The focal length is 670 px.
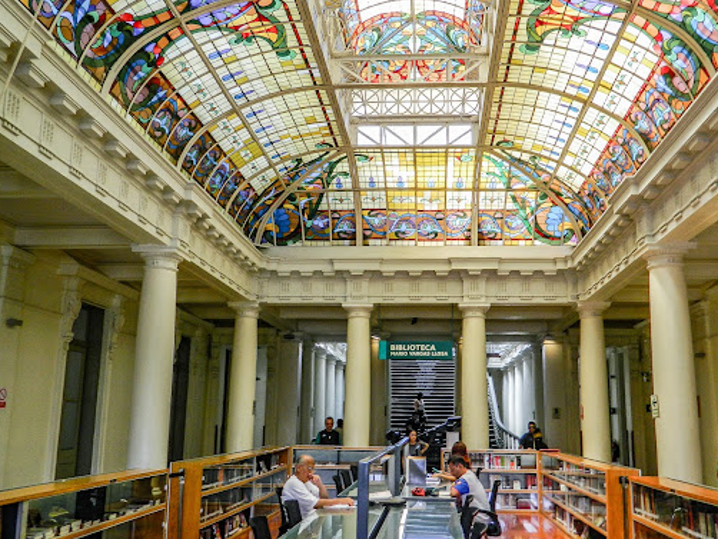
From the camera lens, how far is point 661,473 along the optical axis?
31.6 feet

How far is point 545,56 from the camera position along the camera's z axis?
11.0 metres

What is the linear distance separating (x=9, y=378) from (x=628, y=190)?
10354mm

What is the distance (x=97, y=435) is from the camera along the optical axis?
14.0m

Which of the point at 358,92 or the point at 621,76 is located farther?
the point at 358,92

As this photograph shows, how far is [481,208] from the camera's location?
16.2 m

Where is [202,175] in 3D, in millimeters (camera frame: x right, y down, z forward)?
(-2911, -1755, 12635)

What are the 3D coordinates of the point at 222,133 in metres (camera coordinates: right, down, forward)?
(-2.54, -2.53, 12.64)

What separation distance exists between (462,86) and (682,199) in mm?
4150

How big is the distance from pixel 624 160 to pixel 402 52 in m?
4.38

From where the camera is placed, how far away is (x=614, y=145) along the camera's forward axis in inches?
475

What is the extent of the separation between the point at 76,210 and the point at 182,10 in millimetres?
3358

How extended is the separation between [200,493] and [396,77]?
7984 millimetres

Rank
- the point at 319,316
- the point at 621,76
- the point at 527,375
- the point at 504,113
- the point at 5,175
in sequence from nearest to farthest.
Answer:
the point at 5,175 → the point at 621,76 → the point at 504,113 → the point at 319,316 → the point at 527,375

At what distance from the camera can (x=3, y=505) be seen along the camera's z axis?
4.89m

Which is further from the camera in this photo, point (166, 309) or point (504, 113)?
point (504, 113)

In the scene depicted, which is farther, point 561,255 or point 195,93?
point 561,255

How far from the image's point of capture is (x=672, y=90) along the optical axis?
363 inches

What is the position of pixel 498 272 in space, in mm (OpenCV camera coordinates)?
(3307, 70, 15833)

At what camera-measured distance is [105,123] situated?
27.3 ft

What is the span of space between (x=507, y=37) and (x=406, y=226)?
6.57m

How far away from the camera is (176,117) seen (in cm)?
1099

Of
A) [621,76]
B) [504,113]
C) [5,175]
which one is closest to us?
[5,175]
